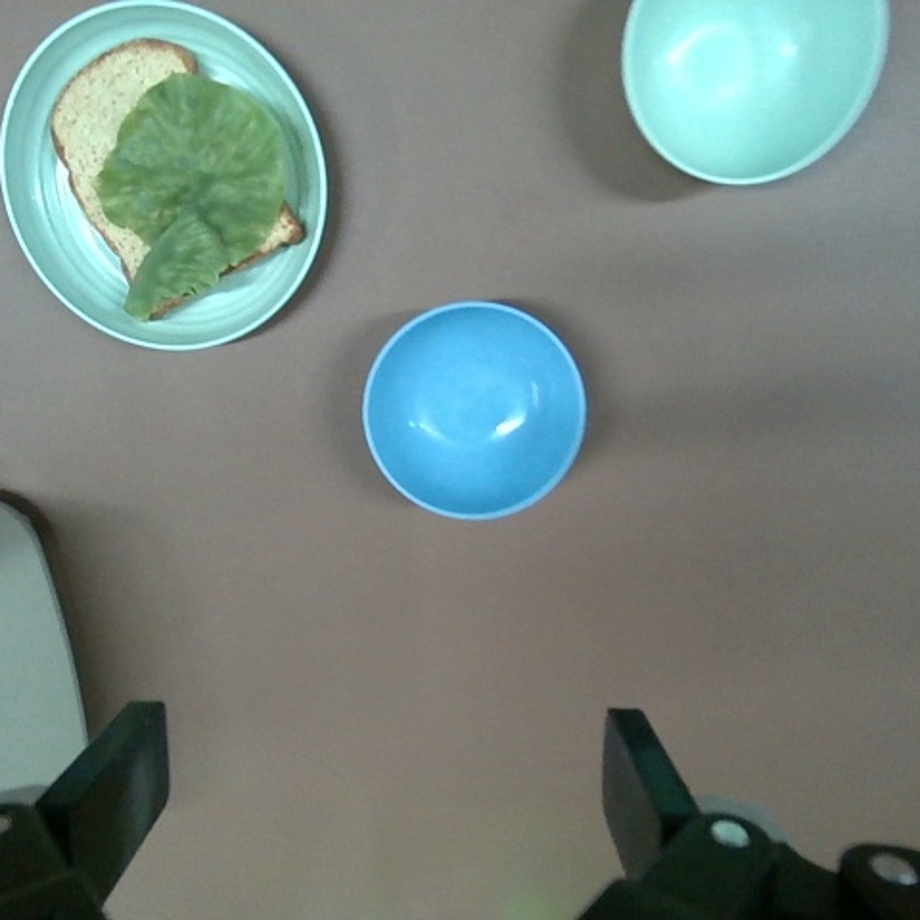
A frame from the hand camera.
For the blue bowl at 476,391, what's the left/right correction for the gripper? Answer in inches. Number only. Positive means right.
+1.5
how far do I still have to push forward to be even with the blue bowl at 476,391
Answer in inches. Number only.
13.3
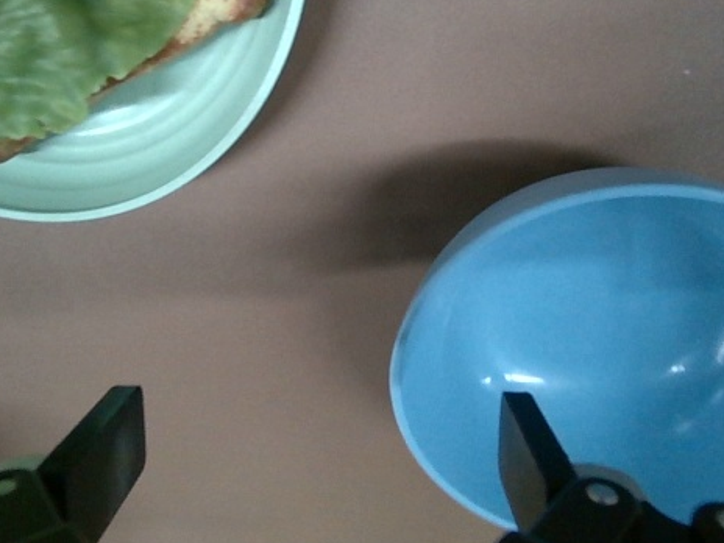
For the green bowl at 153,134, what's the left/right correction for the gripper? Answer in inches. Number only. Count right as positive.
-2.4
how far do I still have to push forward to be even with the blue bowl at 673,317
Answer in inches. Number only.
2.1
